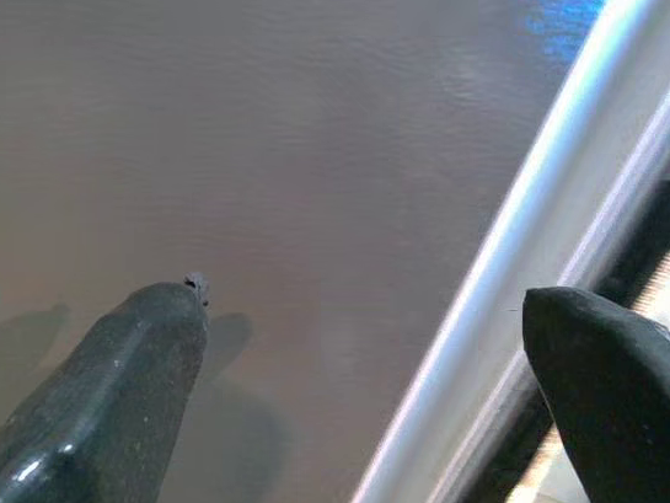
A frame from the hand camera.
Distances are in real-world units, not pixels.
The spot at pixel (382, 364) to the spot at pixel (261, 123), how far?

11.8 cm.

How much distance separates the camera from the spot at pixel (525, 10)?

17.4 cm.

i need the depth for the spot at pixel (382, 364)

22.9 cm.

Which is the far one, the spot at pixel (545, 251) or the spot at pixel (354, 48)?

The spot at pixel (545, 251).

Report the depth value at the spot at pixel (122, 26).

17.3 cm.

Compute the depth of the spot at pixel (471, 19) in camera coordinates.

17.4 cm.

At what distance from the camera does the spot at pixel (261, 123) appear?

18.5 cm.

